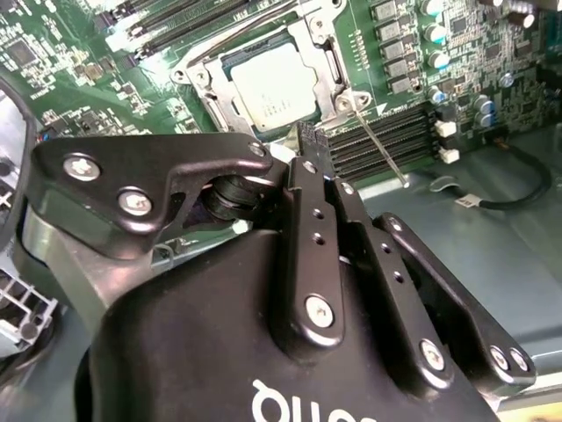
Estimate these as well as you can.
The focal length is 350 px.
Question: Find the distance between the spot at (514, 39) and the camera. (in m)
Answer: Roughly 0.192 metres.

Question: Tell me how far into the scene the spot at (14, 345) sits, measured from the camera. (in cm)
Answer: Roughly 22.4 centimetres.

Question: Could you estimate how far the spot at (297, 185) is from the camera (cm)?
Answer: Roughly 11.0 centimetres.

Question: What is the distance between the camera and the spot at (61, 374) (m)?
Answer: Roughly 0.231 metres.

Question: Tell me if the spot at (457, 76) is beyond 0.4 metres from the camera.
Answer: No.

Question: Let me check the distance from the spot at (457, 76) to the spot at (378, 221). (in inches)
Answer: Roughly 5.2 inches.

